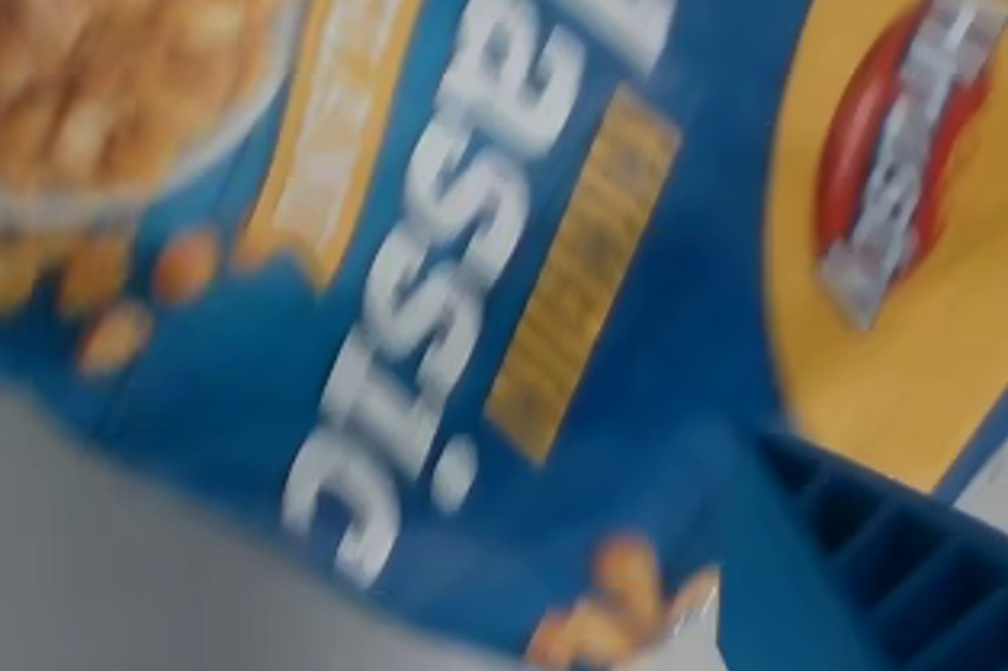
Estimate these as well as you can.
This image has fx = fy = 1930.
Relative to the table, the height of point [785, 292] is 28 mm.
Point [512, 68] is 18 mm above the table.
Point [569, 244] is 20 mm above the table.
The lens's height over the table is 294 mm.
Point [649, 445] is 29 mm above the table.
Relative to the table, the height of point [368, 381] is 17 mm.
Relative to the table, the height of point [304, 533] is 20 mm.
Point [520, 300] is 19 mm above the table.
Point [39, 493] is 0 mm above the table.
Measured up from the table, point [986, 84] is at 30 mm.
